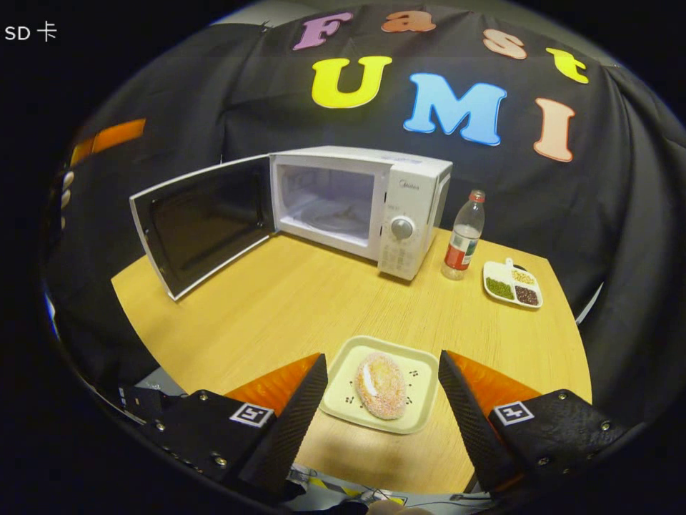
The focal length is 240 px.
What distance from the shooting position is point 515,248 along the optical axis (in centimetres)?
66.6

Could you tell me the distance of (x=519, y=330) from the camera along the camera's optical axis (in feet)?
1.019

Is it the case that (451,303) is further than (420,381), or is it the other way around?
(451,303)

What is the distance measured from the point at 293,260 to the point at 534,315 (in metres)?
0.544

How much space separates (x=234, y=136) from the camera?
2.769 feet

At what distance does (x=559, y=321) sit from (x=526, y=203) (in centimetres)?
50.2

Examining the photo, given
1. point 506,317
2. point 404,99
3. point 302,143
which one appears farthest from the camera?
point 302,143

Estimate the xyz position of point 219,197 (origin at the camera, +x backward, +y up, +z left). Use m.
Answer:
(-0.403, 0.136, 0.255)

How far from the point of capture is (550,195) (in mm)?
522

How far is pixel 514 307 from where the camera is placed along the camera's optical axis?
0.365 m

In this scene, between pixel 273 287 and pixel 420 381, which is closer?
pixel 420 381

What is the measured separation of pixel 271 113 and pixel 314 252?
798 mm

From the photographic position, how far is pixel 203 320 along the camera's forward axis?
34.4cm

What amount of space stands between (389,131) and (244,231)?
0.611 m

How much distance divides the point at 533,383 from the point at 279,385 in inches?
14.41

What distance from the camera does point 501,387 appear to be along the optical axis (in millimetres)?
76

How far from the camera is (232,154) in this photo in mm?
907

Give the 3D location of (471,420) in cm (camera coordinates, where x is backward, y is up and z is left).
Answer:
(-6.3, -8.2, -5.2)

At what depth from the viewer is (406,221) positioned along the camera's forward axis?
364 mm

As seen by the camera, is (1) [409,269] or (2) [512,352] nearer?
(2) [512,352]

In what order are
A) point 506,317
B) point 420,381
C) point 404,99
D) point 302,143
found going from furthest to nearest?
1. point 302,143
2. point 404,99
3. point 506,317
4. point 420,381

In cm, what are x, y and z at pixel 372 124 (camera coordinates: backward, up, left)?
(-69.9, 54.7, -8.4)

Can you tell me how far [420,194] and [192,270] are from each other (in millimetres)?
455
